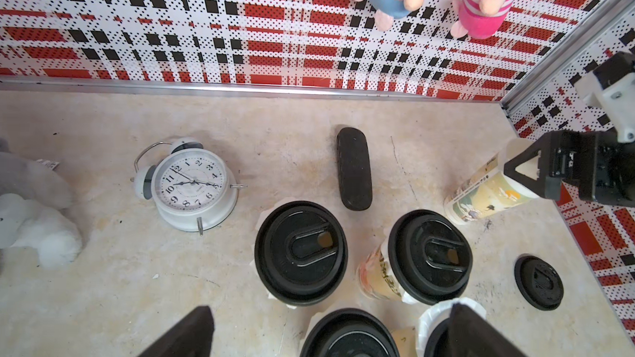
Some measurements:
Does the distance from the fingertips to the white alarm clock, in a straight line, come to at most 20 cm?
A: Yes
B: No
B: No

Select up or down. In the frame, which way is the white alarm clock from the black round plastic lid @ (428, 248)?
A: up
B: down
A: up

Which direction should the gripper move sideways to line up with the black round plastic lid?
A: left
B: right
B: right

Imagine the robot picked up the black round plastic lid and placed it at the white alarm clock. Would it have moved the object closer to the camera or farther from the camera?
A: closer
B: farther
B: farther

